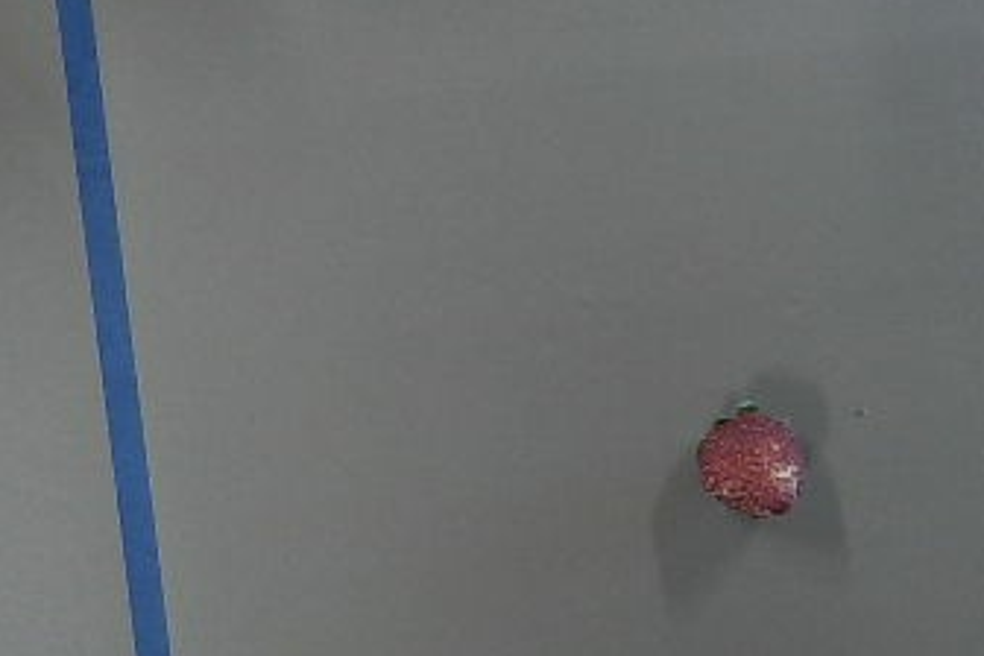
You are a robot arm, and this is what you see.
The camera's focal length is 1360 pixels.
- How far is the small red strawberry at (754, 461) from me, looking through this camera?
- approx. 0.392 metres
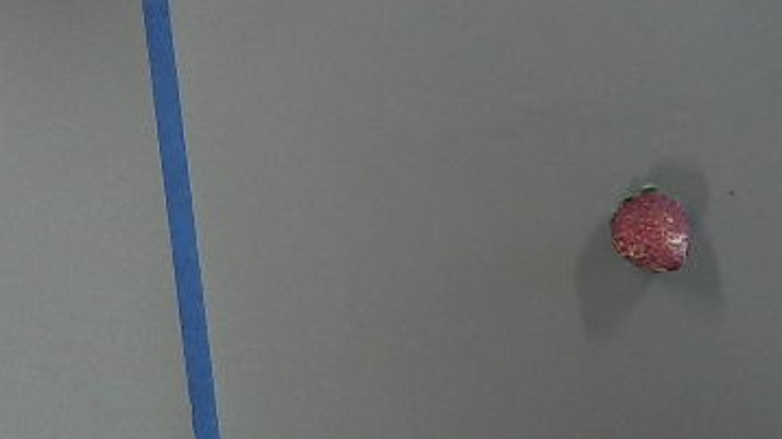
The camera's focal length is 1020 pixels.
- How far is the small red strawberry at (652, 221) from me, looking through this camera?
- approx. 0.389 metres
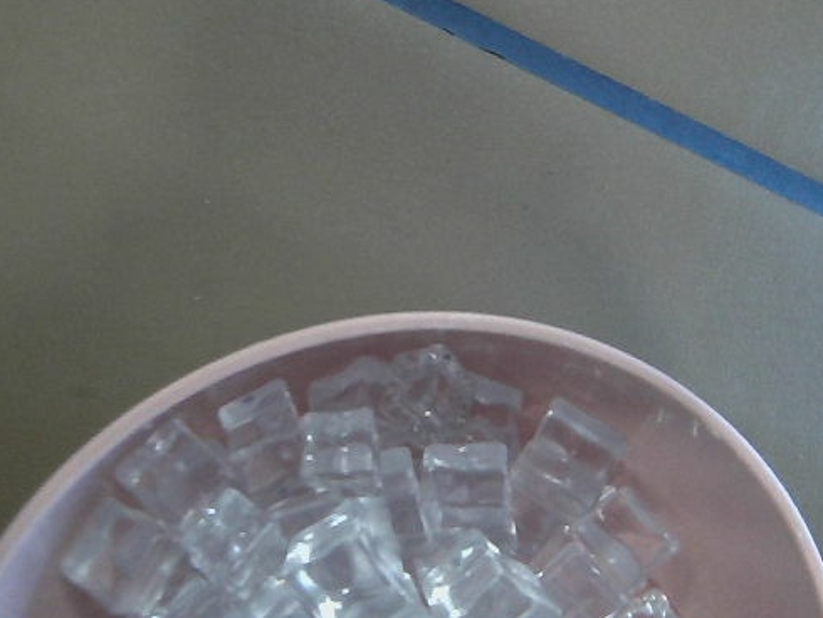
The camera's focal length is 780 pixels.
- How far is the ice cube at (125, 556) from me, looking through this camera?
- approx. 0.198 metres
